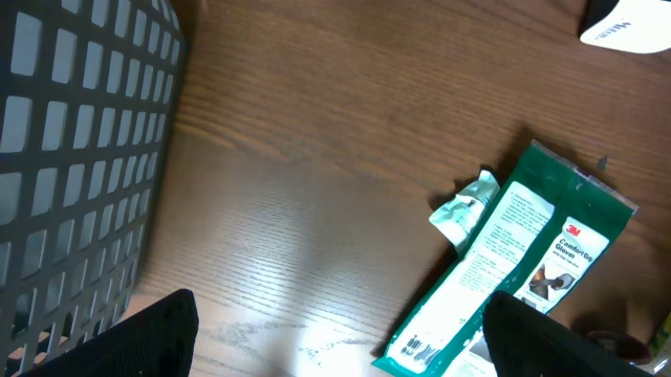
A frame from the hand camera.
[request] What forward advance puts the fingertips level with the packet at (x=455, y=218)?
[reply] 23.6 cm ahead.
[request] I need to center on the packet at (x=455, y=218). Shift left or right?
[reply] Pretty sure it's right.
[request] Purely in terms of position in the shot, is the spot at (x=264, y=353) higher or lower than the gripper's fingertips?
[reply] The spot at (x=264, y=353) is lower in the shot.
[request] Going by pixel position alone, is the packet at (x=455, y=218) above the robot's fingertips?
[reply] Yes.
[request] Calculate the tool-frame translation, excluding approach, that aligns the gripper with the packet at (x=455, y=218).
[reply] You'd move 12.5 cm to the right and 11.3 cm down.
